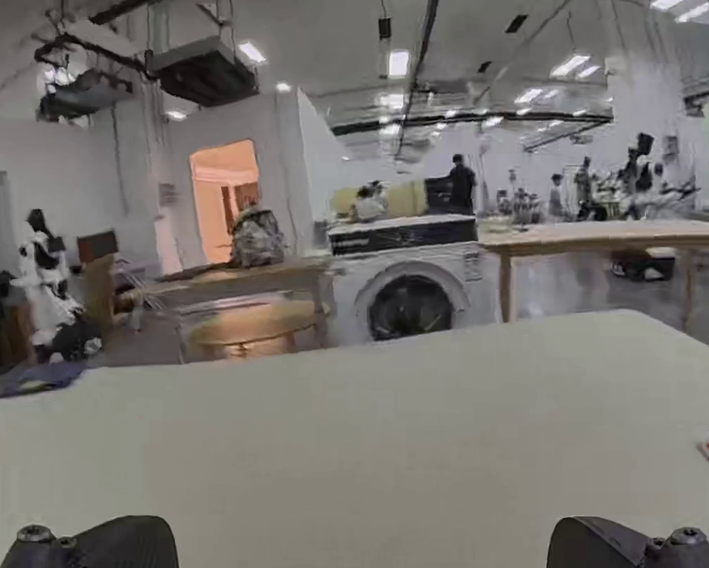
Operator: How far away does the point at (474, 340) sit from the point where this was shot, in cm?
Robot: Roughly 98 centimetres from the viewpoint.
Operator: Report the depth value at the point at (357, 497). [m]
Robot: 0.47 metres from the camera.
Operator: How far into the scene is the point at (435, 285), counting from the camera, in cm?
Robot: Approximately 156 centimetres.
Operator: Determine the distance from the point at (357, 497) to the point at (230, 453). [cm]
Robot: 25 centimetres
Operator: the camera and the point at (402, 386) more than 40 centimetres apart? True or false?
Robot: True.
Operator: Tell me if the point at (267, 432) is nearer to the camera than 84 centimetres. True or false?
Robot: True.
